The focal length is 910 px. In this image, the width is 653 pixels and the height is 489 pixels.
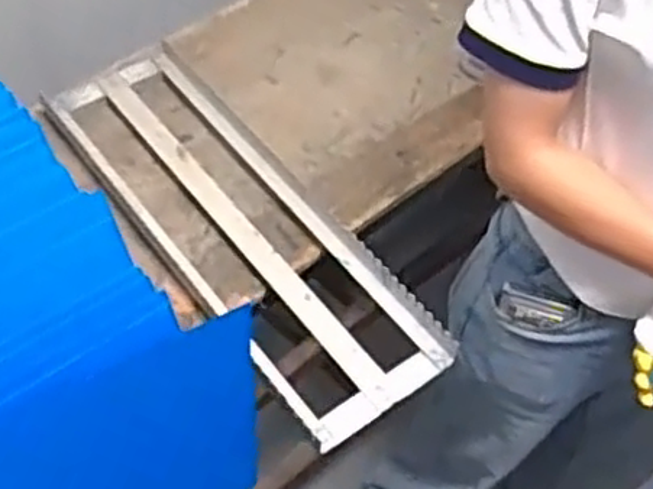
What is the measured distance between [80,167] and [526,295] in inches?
20.42

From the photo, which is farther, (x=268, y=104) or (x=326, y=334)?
(x=268, y=104)

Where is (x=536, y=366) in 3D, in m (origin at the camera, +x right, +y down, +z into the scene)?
(0.222, 0.129, 0.960)

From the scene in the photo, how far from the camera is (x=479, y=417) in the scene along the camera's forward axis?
114.2 cm

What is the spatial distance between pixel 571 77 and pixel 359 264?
1.055 ft

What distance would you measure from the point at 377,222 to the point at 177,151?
249 millimetres

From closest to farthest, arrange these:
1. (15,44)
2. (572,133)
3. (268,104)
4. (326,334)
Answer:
(572,133) → (326,334) → (268,104) → (15,44)

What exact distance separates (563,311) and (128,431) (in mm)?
432

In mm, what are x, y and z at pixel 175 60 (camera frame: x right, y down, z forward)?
(-193, -236, 1168)

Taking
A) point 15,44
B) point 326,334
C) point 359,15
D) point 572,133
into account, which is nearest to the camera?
point 572,133

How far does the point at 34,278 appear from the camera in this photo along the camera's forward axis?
2.382 ft

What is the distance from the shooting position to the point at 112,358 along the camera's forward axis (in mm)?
688

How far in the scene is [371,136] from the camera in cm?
114.2

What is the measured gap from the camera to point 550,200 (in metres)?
0.796

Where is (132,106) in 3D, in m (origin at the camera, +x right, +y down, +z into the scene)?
(-0.236, -0.168, 1.110)

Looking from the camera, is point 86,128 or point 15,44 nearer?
point 86,128

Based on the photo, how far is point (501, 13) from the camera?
0.736 meters

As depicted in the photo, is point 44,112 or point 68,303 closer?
point 68,303

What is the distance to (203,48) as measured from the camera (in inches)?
48.07

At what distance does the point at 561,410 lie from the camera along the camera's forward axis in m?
1.015

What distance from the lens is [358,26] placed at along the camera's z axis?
50.37 inches

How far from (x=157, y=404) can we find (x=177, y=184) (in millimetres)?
391

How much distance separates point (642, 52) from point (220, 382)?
0.419 meters
